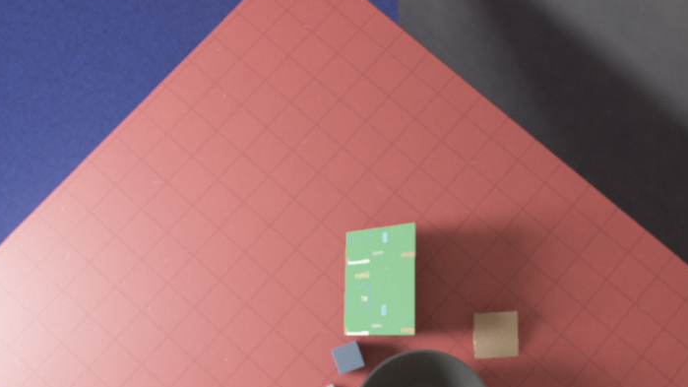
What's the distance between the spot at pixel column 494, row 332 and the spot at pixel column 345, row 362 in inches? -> 7.5
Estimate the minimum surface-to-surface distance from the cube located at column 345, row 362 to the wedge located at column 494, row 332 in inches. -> 5.5
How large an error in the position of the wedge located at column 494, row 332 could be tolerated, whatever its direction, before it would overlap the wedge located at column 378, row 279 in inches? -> 3.0
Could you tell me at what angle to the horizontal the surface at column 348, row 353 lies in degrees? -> 0
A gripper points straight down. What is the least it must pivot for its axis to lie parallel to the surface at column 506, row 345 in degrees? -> 68
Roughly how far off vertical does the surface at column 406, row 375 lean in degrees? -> 37
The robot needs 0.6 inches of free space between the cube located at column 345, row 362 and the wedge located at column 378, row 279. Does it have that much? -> no
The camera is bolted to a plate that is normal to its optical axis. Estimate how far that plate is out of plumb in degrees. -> 78
